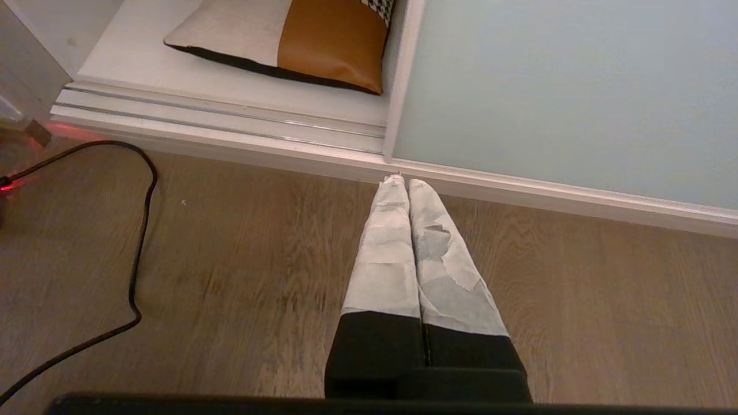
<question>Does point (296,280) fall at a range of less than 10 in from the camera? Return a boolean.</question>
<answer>False</answer>
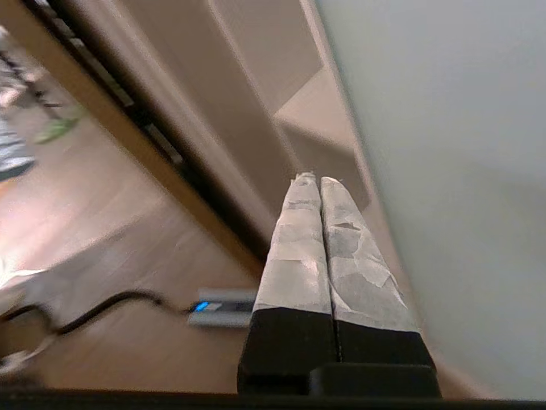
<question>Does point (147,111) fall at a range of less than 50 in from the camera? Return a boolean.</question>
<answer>True</answer>
